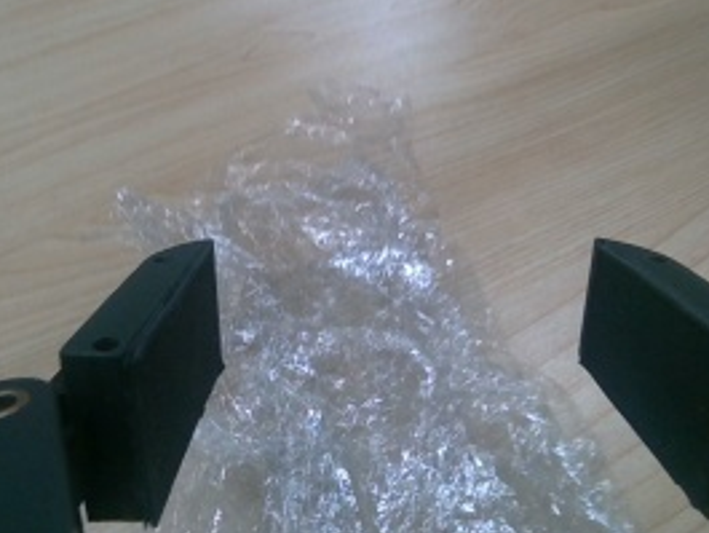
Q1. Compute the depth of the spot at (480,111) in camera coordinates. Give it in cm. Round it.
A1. 22 cm.

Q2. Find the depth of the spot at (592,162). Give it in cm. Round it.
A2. 21 cm.

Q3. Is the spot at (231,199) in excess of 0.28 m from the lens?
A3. No.

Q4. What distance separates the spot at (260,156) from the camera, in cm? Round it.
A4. 21 cm.

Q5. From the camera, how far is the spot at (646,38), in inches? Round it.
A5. 10 in.

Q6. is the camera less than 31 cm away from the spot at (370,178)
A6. Yes.

